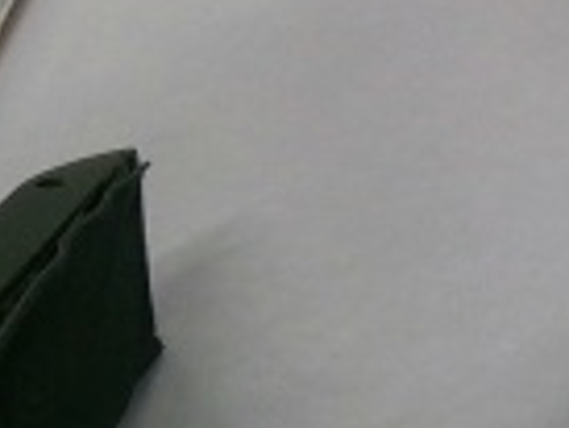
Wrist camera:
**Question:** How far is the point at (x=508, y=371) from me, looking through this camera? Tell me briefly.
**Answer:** Roughly 0.103 meters from the viewpoint.

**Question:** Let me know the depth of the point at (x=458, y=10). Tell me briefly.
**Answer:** Estimated at 0.125 meters.

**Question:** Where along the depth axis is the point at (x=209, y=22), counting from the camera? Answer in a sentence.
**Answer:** The depth is 0.129 meters.

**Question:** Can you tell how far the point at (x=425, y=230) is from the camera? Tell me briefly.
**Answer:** Estimated at 0.112 meters.

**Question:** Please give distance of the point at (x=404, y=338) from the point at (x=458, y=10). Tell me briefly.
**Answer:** About 0.049 meters.

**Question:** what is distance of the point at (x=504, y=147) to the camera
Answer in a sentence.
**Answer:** It's roughly 0.115 meters from the lens.

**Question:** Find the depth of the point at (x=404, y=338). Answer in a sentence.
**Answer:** That's 0.107 meters.

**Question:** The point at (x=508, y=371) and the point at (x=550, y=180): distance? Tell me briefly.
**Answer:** Approximately 0.026 meters.

